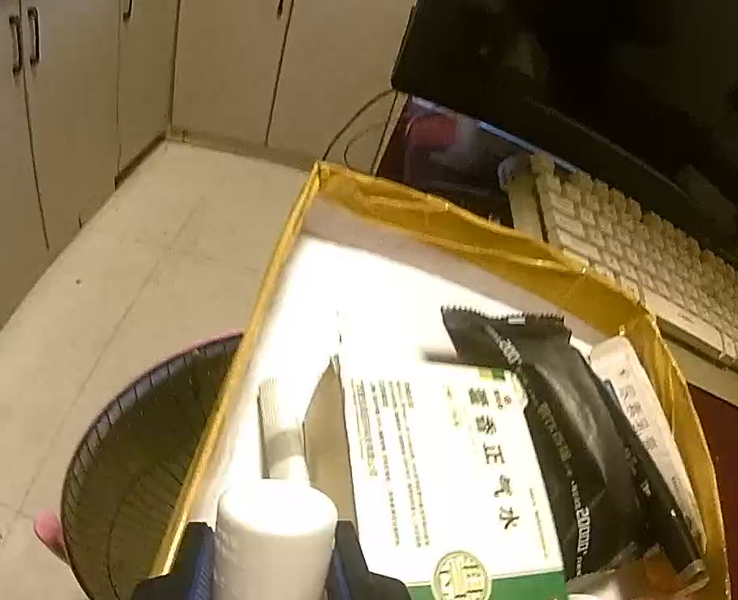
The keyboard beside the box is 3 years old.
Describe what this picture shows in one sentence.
A gripper holds a white bottle-like object over a gold-edged box containing a green-and-white carton and a black packet, with a keyboard and a dark screen to the right and a mesh waste bin on the left.
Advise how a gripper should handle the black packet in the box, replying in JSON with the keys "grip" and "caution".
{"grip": "Pinch the packet gently across its middle or by its sealed edge and lift it straight up", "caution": "Avoid squeezing hard, as the soft wrapping could tear or its contents could be crushed"}
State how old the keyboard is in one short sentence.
The keyboard is 3 years old.
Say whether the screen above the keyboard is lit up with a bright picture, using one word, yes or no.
No
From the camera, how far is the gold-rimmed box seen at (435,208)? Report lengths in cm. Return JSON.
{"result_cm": 26.5}
